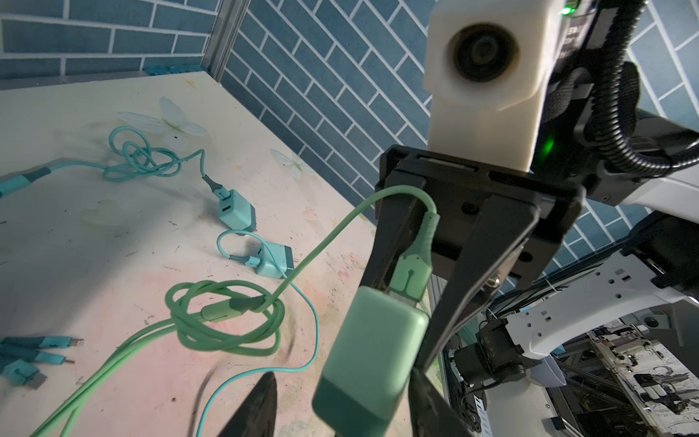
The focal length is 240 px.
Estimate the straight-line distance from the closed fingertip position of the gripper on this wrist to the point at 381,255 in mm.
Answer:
49

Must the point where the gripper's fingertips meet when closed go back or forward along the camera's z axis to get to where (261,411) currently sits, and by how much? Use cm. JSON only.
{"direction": "back", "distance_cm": 2.1}

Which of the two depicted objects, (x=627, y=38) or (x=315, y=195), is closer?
(x=627, y=38)

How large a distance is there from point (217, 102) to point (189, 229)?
31.4cm

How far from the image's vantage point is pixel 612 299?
334 mm

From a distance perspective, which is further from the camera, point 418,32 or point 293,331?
point 418,32

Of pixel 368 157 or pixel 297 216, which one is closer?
pixel 297 216

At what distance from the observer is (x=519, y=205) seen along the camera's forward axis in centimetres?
10.0

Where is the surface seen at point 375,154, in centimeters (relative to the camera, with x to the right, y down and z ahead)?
(8.8, -19.6, 61.4)

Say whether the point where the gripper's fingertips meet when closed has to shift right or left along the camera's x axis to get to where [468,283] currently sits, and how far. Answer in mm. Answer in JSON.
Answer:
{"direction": "right", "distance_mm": 51}

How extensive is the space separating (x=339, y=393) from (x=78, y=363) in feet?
0.73

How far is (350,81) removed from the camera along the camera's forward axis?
54.7 centimetres

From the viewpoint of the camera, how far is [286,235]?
1.336ft

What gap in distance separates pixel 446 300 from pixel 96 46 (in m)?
0.52

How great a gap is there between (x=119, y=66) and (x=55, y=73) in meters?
0.09

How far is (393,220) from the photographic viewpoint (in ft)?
0.36

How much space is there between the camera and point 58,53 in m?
0.30

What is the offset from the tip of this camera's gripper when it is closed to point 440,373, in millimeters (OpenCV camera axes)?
(195, 193, 380)

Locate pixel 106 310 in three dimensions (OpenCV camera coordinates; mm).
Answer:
(-201, 57, 210)

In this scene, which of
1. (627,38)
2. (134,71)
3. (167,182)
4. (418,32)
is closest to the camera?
(627,38)

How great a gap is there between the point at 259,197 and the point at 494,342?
507 mm

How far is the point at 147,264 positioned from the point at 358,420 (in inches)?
10.50

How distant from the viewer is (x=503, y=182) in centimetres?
11.5

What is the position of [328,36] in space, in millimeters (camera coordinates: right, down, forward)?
(-25, -397, 515)

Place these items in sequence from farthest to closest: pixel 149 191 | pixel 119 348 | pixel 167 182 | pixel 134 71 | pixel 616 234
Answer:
pixel 616 234, pixel 134 71, pixel 167 182, pixel 149 191, pixel 119 348

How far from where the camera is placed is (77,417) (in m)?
0.17

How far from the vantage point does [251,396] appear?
7.9cm
